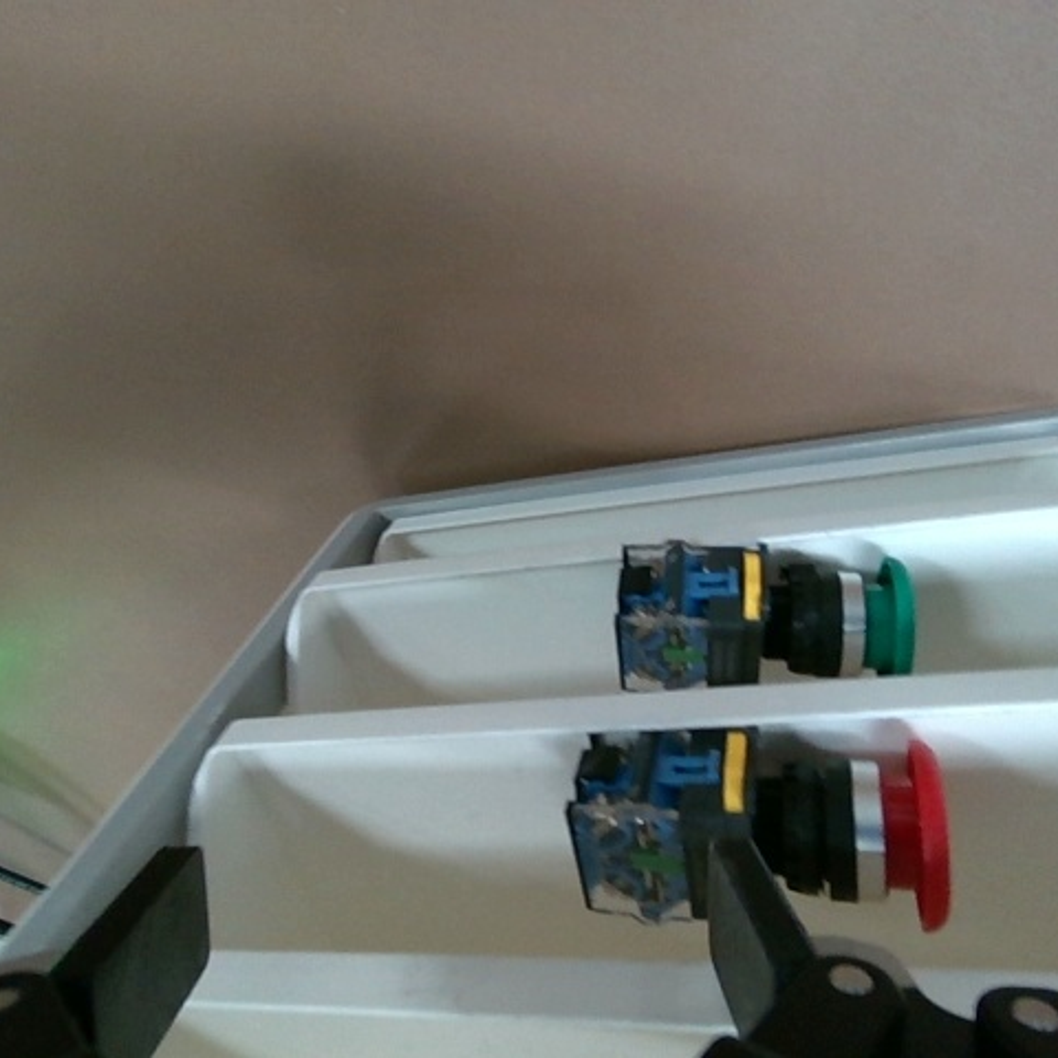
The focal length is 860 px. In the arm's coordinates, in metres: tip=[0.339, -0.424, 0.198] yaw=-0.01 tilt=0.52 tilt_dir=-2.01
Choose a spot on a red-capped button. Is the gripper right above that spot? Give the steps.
Red-capped button: pixel (776, 827)
Spot straight below the gripper: (564, 553)
Gap right in the picture ≈ 0.060 m
Gap up in the picture ≈ -0.004 m
Picture right, in the arm's axes = (cos(yaw), sin(yaw)) = (cos(-0.01), sin(-0.01)) = (1.000, -0.010)
Picture up, in the arm's axes = (-sin(yaw), cos(yaw)) = (0.010, 1.000)
Move = gap right · picture right + gap up · picture up = 0.060 · (1.000, -0.010) + (-0.004) · (0.010, 1.000) = (0.060, -0.005) m
New position = tip + move = (0.339, -0.424) + (0.060, -0.005) = (0.399, -0.429) m
Distance to move = √(0.060² + (-0.005)²) = 0.060 m
Lined up (within 0.02 m)? 0.060 ≥ 0.02, so no
